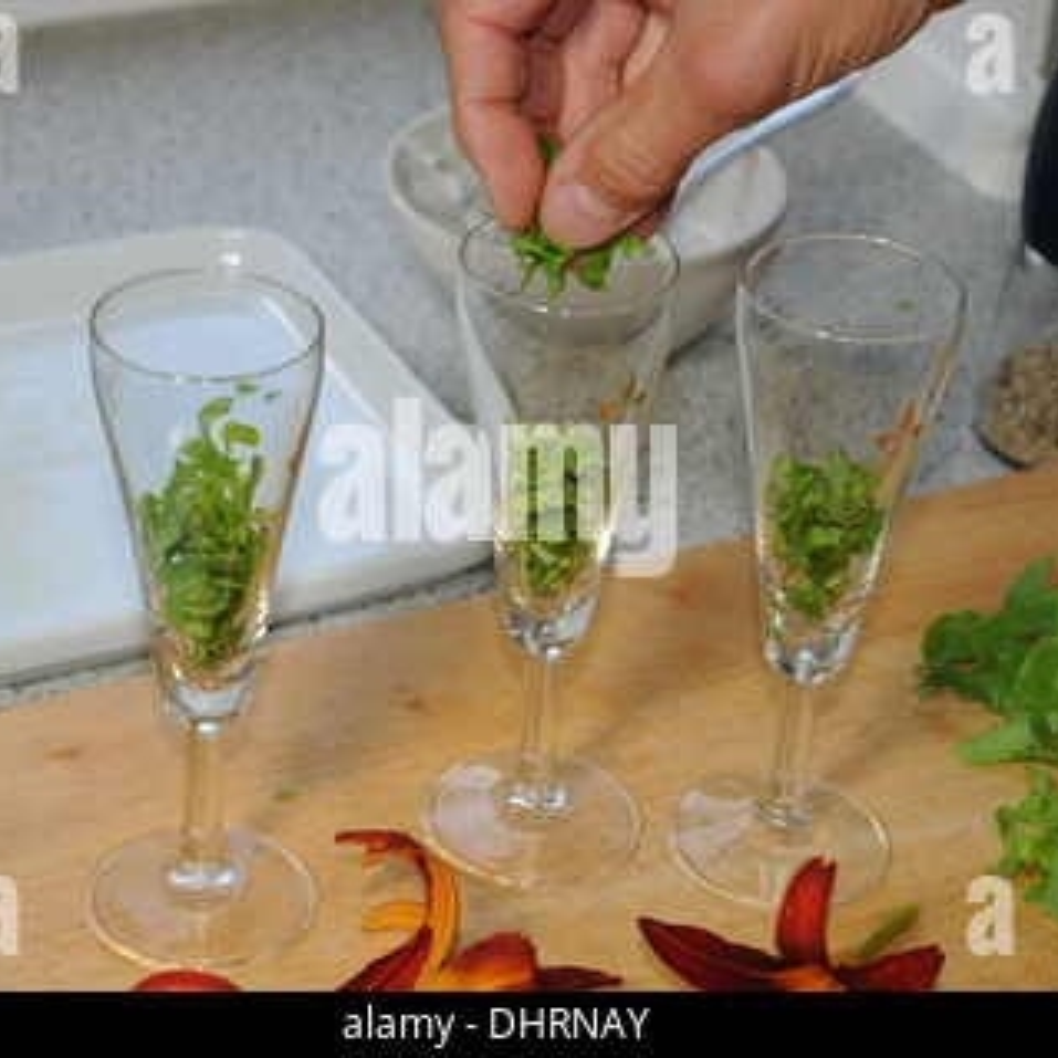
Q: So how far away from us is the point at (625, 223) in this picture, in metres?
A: That's 0.826 m.
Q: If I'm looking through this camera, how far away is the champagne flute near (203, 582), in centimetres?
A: I'd say 78.2 cm.
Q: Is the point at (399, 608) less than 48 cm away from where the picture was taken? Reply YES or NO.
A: NO
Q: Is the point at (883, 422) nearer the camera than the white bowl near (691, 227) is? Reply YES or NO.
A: YES
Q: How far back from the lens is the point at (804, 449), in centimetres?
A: I'd say 81.4 cm.
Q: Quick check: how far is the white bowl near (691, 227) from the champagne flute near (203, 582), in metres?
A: Just about 0.400 m.
